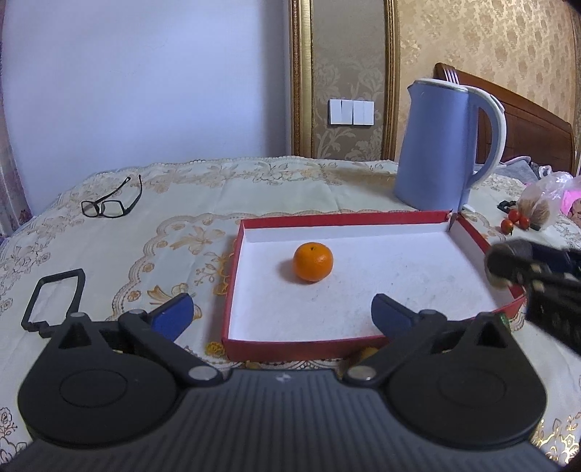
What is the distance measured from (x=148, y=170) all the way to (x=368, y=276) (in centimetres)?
62.4

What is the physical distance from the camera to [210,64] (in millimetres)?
799

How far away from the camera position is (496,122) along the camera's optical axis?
304 millimetres

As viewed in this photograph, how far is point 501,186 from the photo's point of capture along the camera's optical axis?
1.856ft

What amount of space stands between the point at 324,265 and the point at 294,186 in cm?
27.8

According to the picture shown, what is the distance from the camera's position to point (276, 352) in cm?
19.8

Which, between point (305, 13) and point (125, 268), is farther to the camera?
point (305, 13)

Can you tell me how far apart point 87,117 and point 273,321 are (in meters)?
1.051

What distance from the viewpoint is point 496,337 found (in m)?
0.062

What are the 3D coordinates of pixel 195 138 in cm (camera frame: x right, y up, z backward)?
(-32.0, 33.4, -92.1)

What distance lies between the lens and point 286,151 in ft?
3.269

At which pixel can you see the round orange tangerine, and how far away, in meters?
(313, 261), 0.278 meters

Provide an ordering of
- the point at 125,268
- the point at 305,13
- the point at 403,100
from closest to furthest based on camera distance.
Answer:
the point at 125,268 < the point at 305,13 < the point at 403,100

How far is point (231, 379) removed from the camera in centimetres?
6.0

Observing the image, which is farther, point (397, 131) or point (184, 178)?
point (397, 131)

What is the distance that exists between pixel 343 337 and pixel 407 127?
39.3 cm

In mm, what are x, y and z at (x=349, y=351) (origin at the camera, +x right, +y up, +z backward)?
(55, -100, -201)

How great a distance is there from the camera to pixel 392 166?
64.8 cm
